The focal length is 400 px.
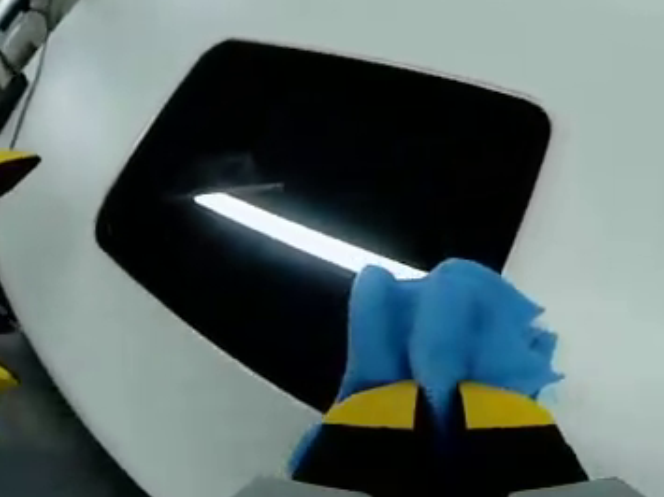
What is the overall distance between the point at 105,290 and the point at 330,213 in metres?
0.149

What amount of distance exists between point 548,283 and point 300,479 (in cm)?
11.3

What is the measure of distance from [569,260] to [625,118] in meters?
0.080

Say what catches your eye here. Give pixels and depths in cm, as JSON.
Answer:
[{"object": "cloth", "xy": [446, 331], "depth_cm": 10.8}]

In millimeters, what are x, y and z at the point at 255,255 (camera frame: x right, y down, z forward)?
(-34, 3, 173)

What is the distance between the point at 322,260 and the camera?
161mm

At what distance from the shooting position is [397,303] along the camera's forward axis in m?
0.120

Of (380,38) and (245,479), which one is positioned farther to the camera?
(380,38)

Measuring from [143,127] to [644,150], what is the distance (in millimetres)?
299

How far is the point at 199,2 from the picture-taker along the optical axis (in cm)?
29.3

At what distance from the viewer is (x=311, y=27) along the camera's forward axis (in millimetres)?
224

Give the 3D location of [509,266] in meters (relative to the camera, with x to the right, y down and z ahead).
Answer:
(0.066, 0.008, 0.137)

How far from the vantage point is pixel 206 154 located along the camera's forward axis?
206 mm

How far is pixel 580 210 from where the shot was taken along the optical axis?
0.135 meters

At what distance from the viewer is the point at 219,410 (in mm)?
161

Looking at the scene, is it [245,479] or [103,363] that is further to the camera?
[103,363]

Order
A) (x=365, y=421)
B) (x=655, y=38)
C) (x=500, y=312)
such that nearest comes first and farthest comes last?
(x=365, y=421), (x=500, y=312), (x=655, y=38)

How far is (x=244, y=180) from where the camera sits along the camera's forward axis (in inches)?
7.48
